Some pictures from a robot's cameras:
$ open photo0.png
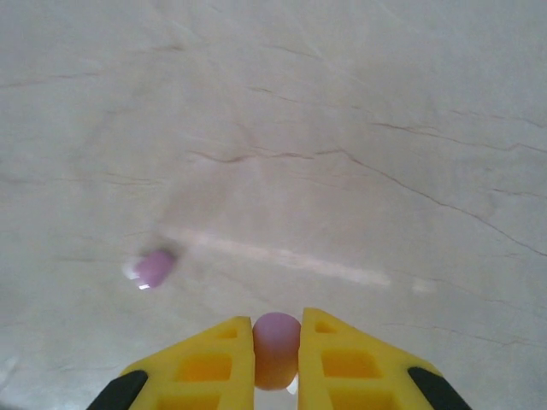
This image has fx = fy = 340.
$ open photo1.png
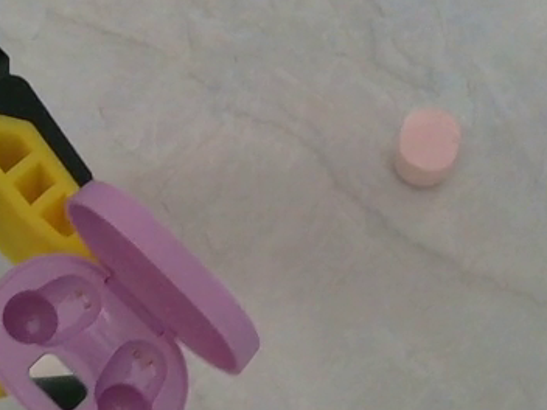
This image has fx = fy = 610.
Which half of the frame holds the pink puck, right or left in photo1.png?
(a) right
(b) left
a
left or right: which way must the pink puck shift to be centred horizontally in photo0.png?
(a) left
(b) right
b
